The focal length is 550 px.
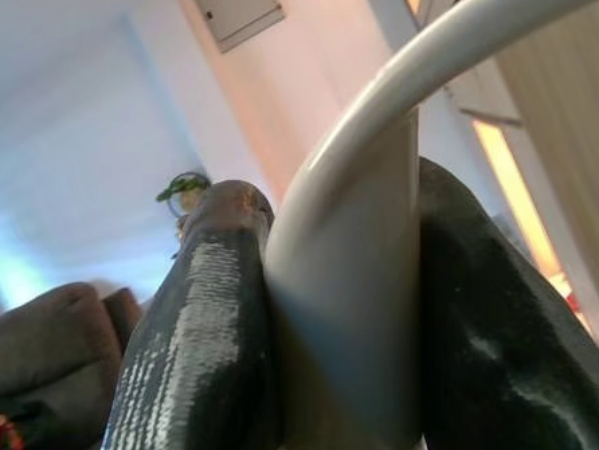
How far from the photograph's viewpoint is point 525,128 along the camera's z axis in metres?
1.05

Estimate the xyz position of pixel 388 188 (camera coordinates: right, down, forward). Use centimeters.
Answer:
(1.0, -0.4, 6.1)

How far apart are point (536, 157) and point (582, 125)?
0.10m

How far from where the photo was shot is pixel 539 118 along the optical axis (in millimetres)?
1035

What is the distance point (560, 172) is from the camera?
41.45 inches

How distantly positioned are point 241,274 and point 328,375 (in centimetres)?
1.6

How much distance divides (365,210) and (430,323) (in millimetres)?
16

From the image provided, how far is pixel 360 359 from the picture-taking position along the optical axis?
6.6cm

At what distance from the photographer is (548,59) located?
101.1 centimetres

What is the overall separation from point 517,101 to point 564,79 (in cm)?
8.6

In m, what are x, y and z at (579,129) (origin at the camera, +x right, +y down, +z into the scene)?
(0.515, -0.177, 1.026)

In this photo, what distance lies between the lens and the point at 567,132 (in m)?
1.03

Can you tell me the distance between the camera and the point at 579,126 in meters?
1.02

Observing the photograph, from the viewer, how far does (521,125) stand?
1070 mm

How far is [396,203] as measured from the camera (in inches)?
2.43

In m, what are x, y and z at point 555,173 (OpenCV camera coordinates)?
(0.483, -0.098, 1.055)

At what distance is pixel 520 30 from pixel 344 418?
0.06 m
